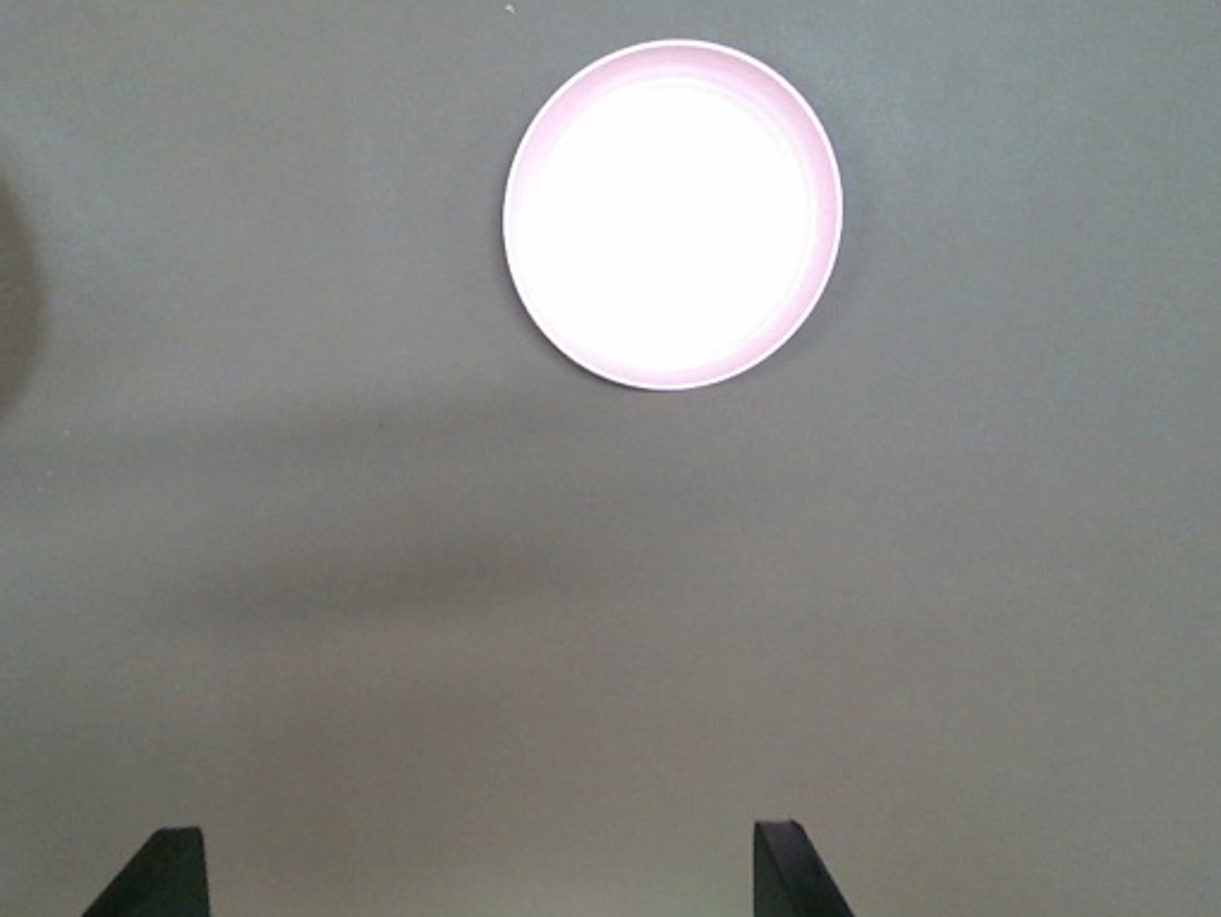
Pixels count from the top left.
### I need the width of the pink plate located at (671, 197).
0.198 metres

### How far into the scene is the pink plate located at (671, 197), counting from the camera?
0.550 metres

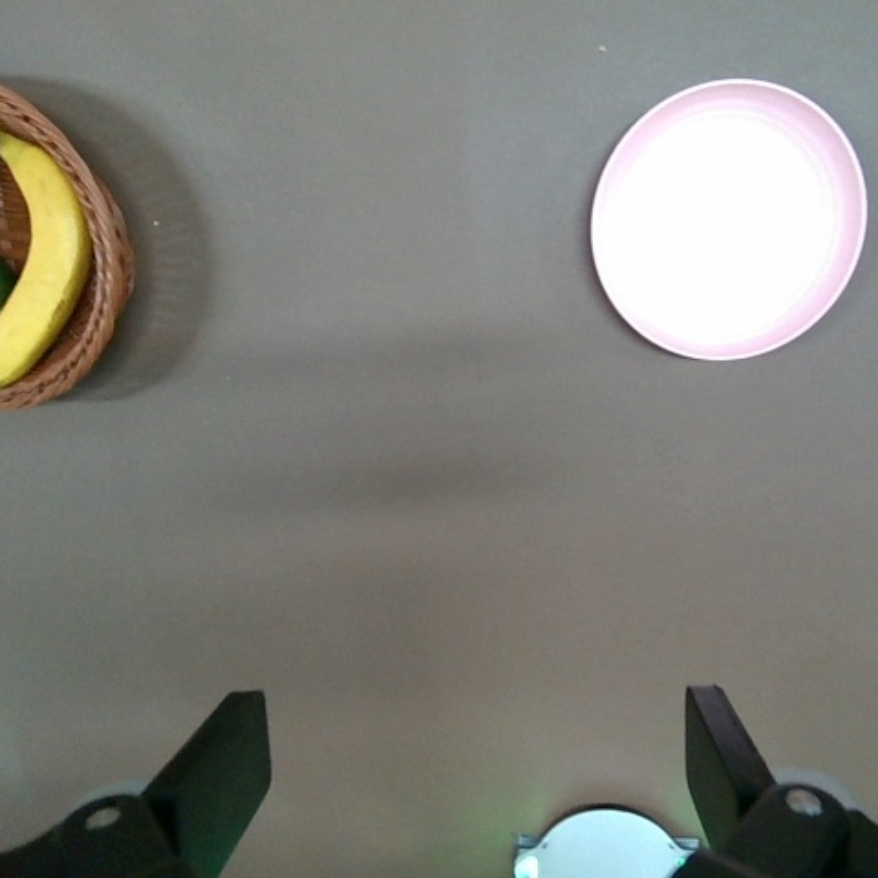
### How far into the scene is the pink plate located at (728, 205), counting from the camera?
0.522 metres

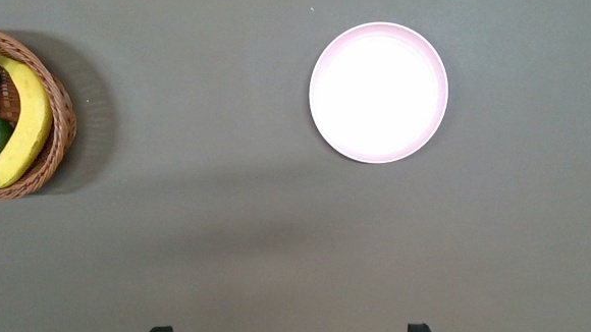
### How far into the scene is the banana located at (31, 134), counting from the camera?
0.565 metres

